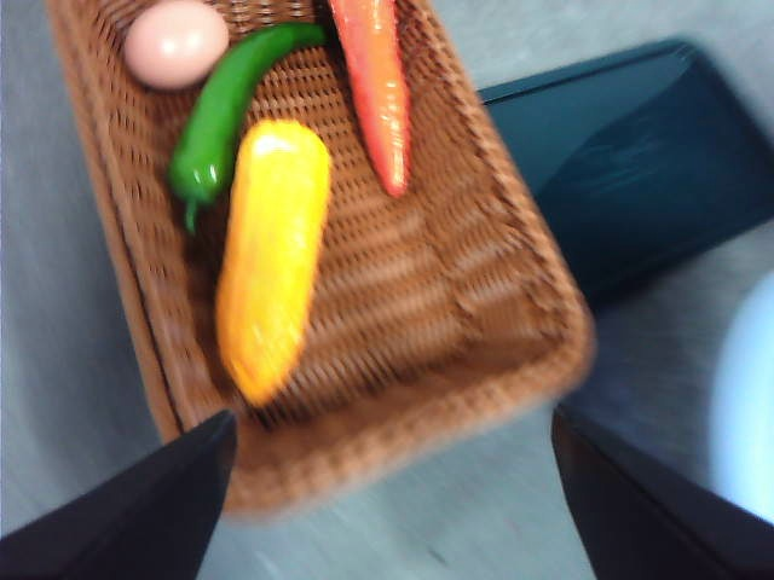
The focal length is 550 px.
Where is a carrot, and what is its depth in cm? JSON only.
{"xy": [367, 27], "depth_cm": 31.1}
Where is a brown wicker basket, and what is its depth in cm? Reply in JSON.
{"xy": [450, 320], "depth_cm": 31.0}
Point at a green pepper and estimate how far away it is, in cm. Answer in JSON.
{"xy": [200, 174], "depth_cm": 28.0}
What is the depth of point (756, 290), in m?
0.374
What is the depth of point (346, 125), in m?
0.342
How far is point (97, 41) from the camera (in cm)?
27.9
